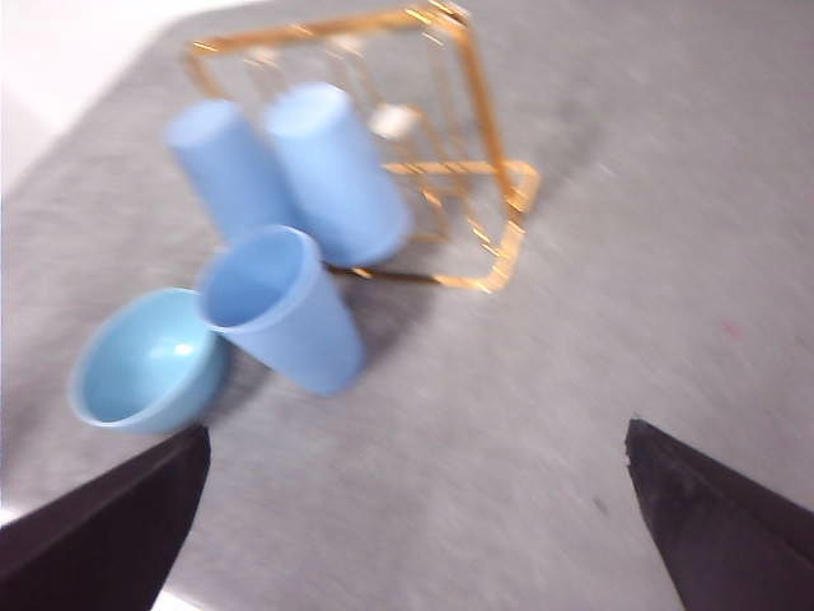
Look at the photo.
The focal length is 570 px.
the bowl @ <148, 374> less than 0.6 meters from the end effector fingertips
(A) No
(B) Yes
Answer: (B)
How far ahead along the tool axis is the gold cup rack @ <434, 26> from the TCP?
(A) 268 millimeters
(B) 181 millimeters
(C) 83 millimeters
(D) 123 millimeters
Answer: (A)
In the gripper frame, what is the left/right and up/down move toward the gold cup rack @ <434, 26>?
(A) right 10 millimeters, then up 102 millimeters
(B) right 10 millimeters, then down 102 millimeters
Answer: (A)
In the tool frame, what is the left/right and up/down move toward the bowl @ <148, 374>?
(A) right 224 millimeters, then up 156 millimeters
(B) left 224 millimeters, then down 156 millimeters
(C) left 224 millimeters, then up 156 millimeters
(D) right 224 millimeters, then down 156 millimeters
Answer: (B)
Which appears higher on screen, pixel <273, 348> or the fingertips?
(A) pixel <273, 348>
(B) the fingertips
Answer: (A)
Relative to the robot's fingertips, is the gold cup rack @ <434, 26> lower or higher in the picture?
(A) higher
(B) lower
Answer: (A)
